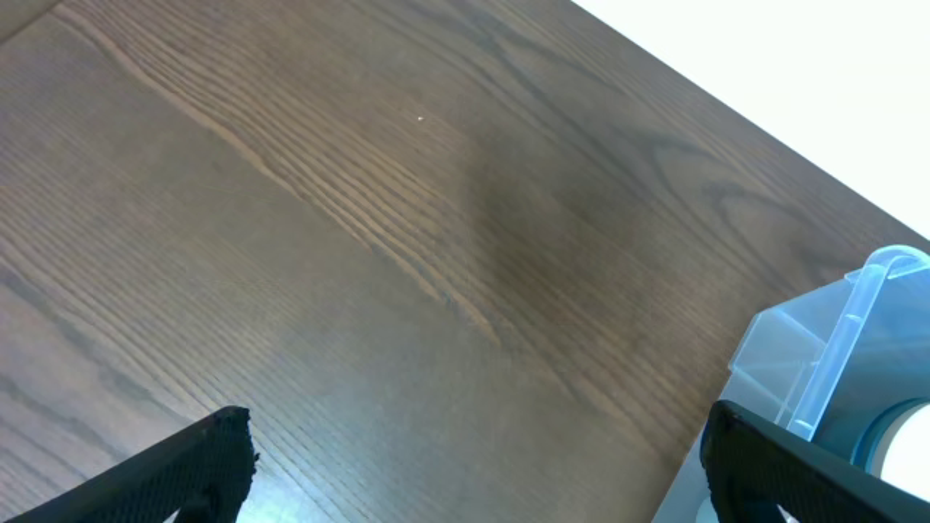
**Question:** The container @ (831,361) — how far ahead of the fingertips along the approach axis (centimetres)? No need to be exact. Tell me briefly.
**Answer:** Roughly 16 cm.

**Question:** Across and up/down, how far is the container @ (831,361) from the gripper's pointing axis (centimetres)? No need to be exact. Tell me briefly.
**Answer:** You'd move 23 cm right and 11 cm down.

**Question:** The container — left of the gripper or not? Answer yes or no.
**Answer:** No

